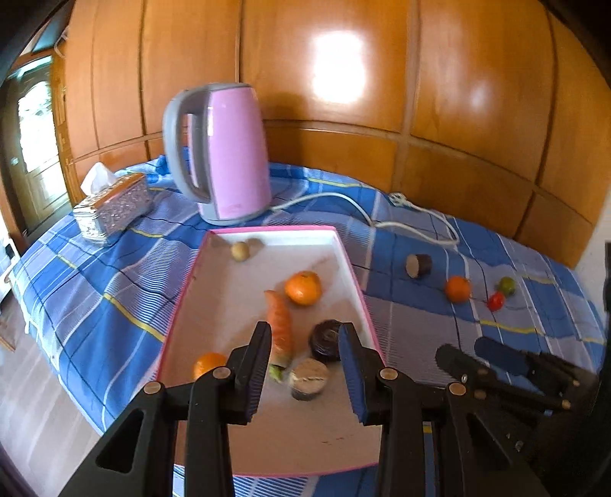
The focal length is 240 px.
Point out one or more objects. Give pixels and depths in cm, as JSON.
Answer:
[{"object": "small brown fruit", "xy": [240, 251], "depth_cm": 30.4}, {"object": "wood-panelled wall", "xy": [381, 77], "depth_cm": 34.0}, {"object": "silver tissue box", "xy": [113, 207], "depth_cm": 33.5}, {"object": "pink kettle", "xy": [225, 153], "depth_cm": 30.9}, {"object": "pink-rimmed tray", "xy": [346, 266], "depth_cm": 27.1}, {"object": "dark round fruit", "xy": [324, 340], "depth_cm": 19.6}]

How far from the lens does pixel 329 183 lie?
1.635 ft

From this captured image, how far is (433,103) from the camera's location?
13.26 inches

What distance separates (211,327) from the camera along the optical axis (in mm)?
223

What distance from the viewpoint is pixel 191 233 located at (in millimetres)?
366

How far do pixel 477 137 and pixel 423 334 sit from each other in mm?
441

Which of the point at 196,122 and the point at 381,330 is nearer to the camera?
the point at 381,330

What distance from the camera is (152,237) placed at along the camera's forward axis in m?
0.364

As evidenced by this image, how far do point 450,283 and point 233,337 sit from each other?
0.275m

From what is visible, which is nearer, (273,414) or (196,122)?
(273,414)

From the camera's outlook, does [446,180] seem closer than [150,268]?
No

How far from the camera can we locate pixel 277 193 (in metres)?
0.483

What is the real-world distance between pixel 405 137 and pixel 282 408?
51.7 cm

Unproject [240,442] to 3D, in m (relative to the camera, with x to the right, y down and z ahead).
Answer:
(-0.048, 0.136, 0.140)

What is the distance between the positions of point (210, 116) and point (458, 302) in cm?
43.3

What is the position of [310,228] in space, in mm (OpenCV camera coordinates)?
(10, -52, 327)

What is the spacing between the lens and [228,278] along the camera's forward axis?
0.921ft

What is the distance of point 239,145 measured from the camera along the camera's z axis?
31.3 cm
